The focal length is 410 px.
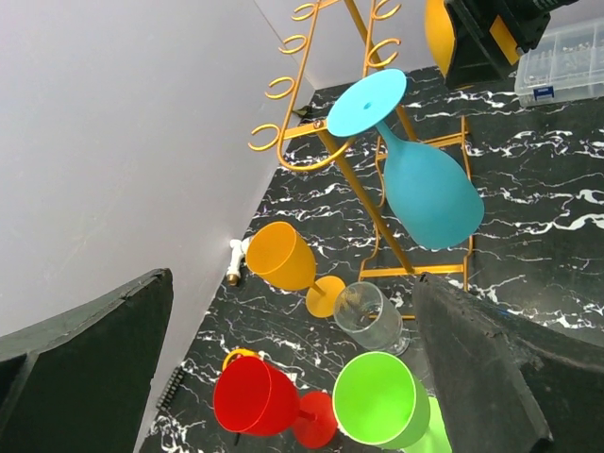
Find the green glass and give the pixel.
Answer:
(377, 396)

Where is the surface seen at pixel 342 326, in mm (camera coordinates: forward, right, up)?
(508, 50, -124)

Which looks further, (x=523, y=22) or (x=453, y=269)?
(x=453, y=269)

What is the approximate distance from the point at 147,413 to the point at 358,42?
85.0 centimetres

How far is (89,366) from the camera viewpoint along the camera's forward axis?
0.298 feet

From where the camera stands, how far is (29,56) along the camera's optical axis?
56.5cm

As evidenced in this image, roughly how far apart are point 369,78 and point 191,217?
20.27 inches

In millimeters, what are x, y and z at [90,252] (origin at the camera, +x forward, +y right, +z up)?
(640, -336, -41)

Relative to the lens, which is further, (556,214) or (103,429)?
(556,214)

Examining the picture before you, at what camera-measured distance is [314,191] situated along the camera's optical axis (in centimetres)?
83.9

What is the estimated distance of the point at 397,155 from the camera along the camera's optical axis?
375mm

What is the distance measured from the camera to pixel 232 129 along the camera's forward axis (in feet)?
2.815

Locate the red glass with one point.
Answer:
(256,396)

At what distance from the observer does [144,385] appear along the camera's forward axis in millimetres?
124

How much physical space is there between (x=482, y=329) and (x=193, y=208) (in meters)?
0.739

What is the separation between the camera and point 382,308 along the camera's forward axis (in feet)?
1.589

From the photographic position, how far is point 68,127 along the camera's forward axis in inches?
24.01

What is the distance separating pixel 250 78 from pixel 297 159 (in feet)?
0.668
